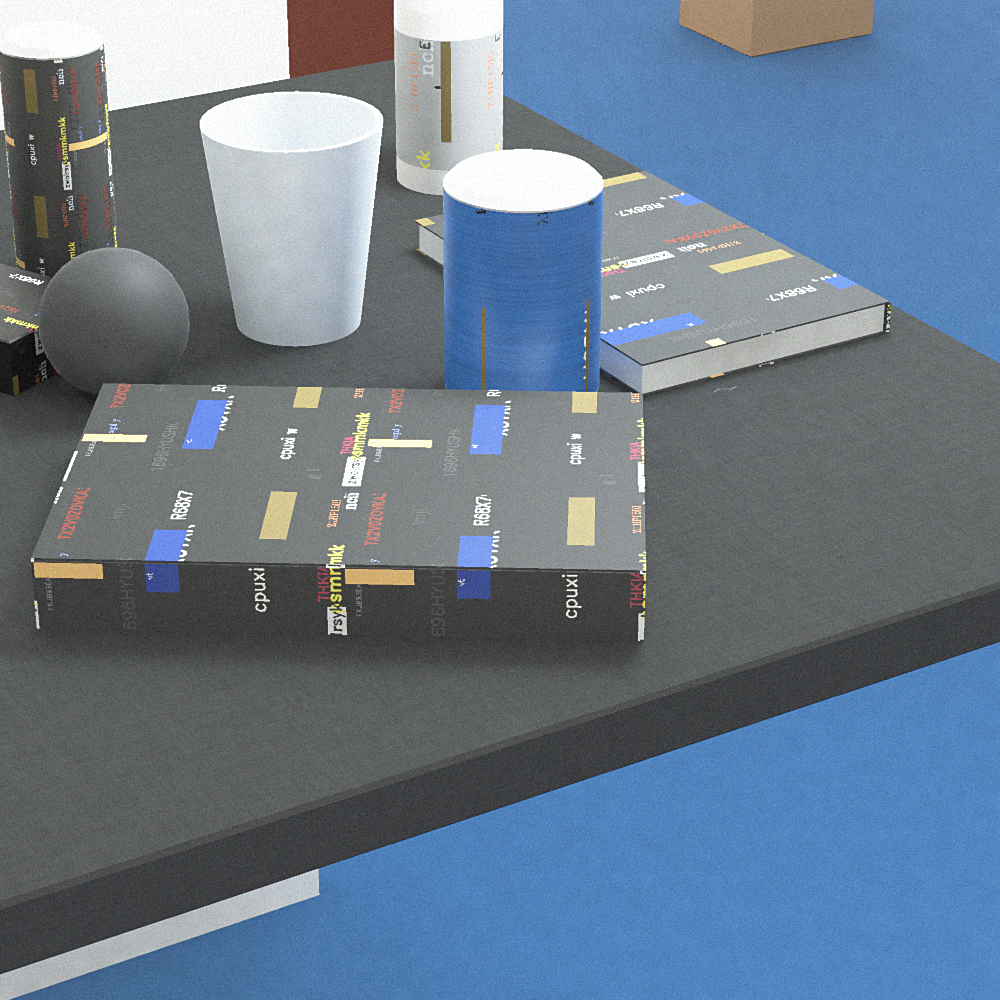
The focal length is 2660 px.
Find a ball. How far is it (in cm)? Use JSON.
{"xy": [113, 320], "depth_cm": 122.2}
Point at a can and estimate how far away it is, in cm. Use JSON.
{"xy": [522, 272], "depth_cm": 120.6}
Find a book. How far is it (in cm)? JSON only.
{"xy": [704, 291], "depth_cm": 133.8}
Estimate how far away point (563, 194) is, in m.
1.200
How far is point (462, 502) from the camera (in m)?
1.100
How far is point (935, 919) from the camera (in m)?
2.267
